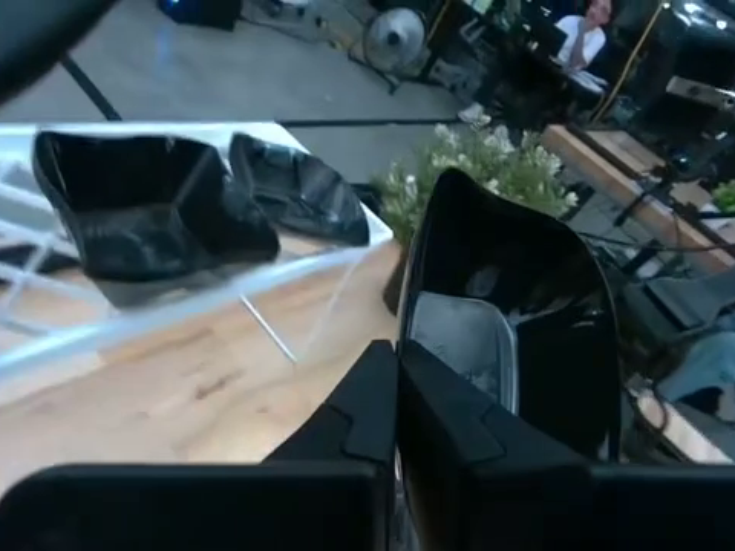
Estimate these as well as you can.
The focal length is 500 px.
Q1. Estimate the distance that separates the surface at (720, 377) and the surface at (150, 414).
A1. 202.7 centimeters

Q2. Distance of the surface at (457, 193) from the lens?
A2. 13.0 centimeters

Q3. Looking at this photo, is the surface at (207, 172) farther from the camera than the surface at (720, 377)?
A3. no

Q4. From where the camera is, is the surface at (239, 286) the more distant one compared to the surface at (150, 414)?
A4. no

Q5. For this image, is the camera closer to the surface at (329, 322) or not, when compared with the surface at (267, 29)?
A5. yes

Q6. I need the actual distance from the surface at (267, 29) to the surface at (457, 193), not the on-screen one.
A6. 412.4 centimeters

